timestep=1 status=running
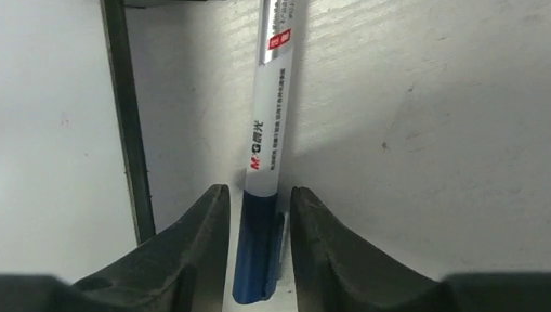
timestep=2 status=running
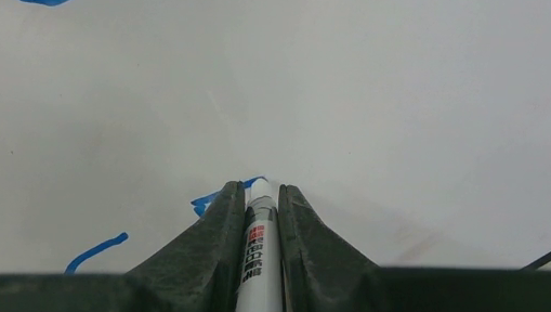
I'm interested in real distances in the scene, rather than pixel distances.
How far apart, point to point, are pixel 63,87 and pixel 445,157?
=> 6.3 inches
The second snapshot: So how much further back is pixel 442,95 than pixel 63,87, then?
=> 1.6 inches
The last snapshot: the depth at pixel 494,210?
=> 9.2 inches
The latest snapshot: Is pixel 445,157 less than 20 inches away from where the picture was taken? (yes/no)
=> yes
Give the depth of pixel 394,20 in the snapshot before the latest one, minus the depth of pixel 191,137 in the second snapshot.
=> -2.1 inches
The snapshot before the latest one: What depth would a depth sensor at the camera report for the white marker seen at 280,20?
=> 5.0 inches
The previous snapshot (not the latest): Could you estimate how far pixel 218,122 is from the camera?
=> 5.9 inches
